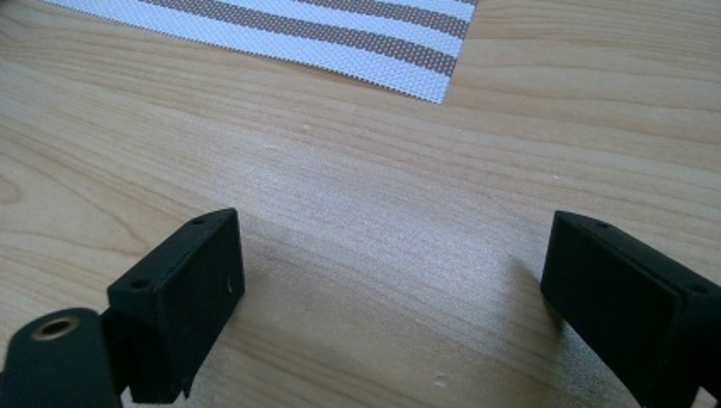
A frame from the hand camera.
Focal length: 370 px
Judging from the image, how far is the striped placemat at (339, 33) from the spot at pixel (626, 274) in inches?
5.2
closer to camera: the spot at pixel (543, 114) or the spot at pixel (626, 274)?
spot at pixel (626, 274)
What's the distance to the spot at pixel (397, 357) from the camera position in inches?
3.7
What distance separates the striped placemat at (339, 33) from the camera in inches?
5.9
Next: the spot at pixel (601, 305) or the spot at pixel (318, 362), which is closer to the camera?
spot at pixel (601, 305)
